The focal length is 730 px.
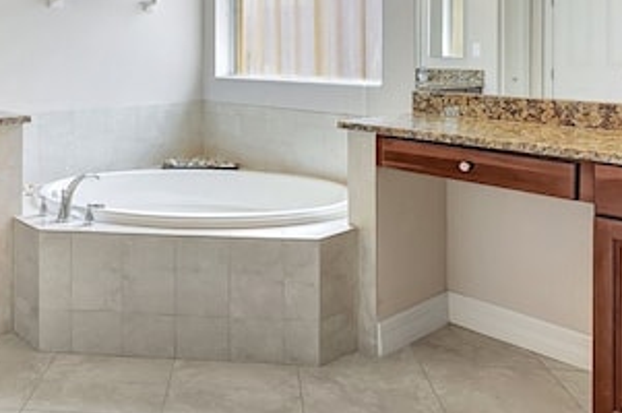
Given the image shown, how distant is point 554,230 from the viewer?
311 centimetres

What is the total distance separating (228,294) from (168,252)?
0.90 feet

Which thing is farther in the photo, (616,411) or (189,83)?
(189,83)

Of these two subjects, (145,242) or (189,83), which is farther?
(189,83)

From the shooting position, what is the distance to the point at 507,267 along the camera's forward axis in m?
3.26

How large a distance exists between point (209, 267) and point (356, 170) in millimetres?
696

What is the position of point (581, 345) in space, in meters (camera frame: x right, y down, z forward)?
(0.99, 0.51, 3.07)

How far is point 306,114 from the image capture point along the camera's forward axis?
3840 millimetres

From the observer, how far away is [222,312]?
2.83 m

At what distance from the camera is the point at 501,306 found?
3.30 meters

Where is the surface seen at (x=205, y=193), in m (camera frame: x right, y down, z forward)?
(-0.57, -0.07, 3.91)

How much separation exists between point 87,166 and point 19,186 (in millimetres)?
861

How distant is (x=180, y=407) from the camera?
8.05 ft

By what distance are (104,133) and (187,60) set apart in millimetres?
716

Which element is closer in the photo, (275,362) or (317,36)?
(275,362)

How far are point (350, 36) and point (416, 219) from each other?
108cm

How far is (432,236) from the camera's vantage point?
3.31 metres

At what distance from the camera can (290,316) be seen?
9.30ft

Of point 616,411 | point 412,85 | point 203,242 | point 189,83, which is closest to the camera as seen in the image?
point 616,411

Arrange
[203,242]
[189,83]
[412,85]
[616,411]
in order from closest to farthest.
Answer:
1. [616,411]
2. [203,242]
3. [412,85]
4. [189,83]

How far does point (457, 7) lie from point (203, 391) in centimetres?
186

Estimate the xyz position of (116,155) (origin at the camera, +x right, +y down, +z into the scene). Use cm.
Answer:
(-106, -27, 391)

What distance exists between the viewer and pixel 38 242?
276 centimetres
